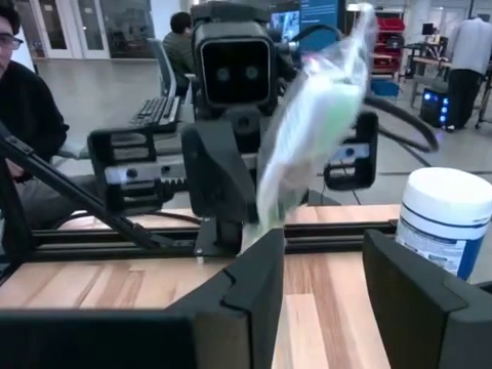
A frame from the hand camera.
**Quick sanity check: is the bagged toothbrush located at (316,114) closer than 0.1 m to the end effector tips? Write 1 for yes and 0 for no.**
1

